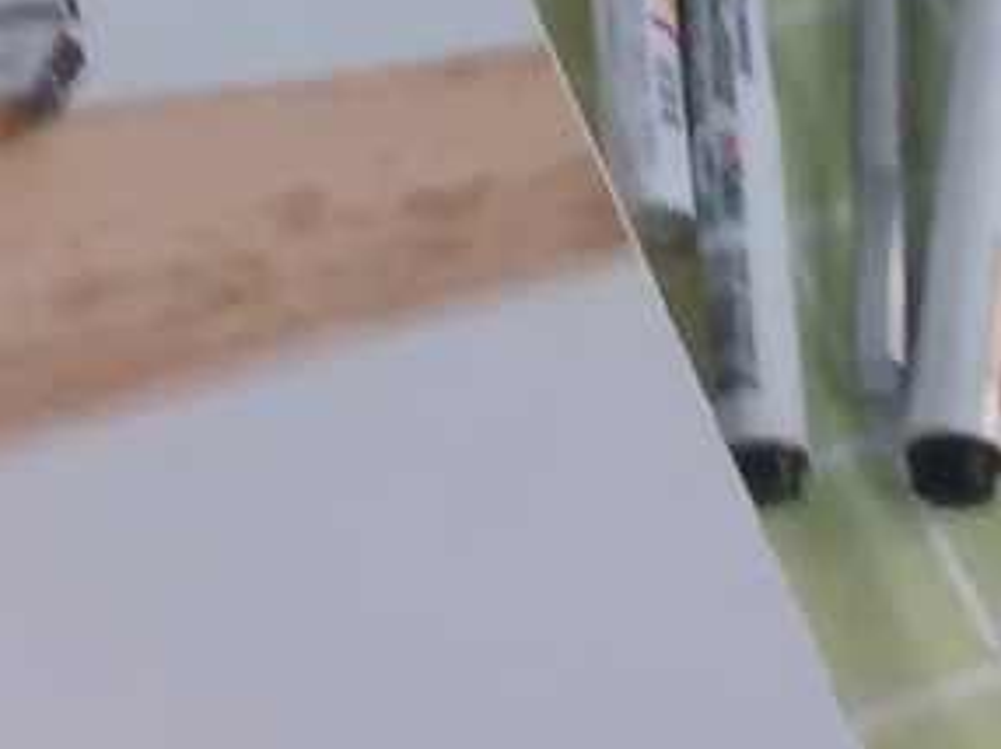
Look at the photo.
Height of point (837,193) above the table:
0.00 meters
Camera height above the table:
0.32 meters
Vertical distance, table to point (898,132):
0.00 meters
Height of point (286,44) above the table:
0.02 meters
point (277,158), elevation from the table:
0.02 meters
